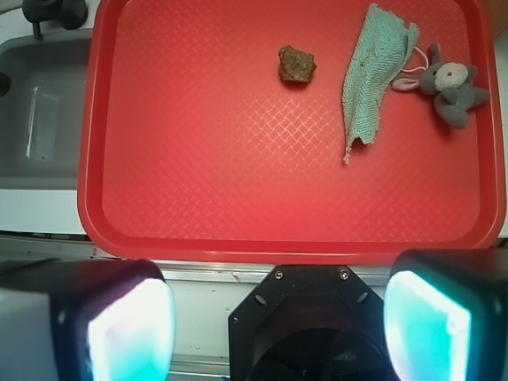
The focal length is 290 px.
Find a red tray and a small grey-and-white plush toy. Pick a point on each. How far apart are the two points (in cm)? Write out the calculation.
Red tray: pixel (266, 231), depth ≈ 27.5 cm
Small grey-and-white plush toy: pixel (449, 91), depth ≈ 24.6 cm
Offset across the image ≈ 20.3 cm
Depth offset = 27.5 − 24.6 = 2.9 cm
Straight-line distance = √(offset across the image² + depth offset²) = √(20.3² + 2.9²) = 20.5 cm
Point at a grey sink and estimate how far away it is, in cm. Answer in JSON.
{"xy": [39, 125], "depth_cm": 30.8}
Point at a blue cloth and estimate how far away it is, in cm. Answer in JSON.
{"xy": [375, 71], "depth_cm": 25.9}
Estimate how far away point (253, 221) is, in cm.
27.6
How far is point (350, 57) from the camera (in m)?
0.29
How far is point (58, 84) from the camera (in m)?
0.31
